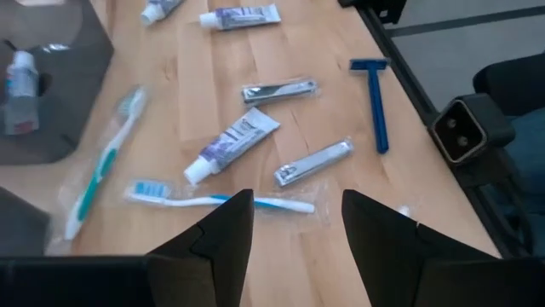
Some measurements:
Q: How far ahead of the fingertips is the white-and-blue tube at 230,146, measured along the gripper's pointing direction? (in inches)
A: 5.6
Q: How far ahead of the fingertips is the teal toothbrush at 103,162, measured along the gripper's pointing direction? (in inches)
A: 5.7
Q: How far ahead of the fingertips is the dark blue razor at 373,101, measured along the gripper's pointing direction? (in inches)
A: 7.2
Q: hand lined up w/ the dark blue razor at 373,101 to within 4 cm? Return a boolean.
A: False
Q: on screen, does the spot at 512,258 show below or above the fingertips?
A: Below
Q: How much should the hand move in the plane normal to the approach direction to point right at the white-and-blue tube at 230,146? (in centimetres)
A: 5.1 to the left and 2.2 down
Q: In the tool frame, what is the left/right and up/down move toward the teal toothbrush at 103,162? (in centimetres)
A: 17.3 to the left and 3.8 down
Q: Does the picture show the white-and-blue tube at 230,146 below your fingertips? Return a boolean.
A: False
